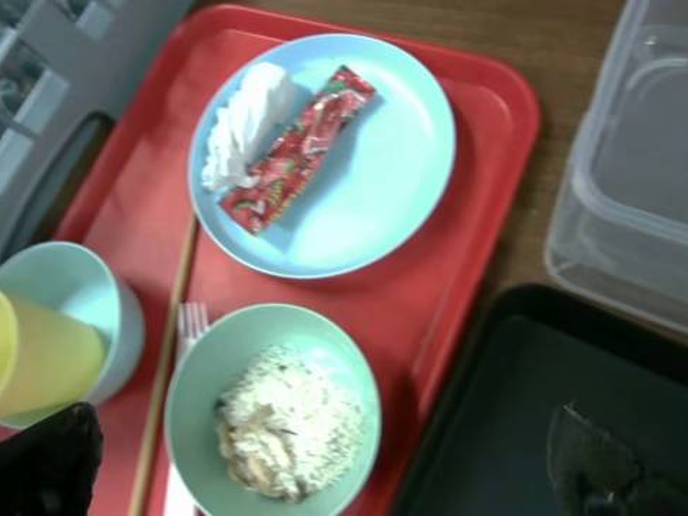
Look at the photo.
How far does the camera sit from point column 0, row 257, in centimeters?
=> 33.4
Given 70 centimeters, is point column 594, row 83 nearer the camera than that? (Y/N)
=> Y
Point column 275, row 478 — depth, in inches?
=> 10.4
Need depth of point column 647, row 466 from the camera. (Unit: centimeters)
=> 7.0
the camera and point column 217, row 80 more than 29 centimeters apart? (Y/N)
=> Y
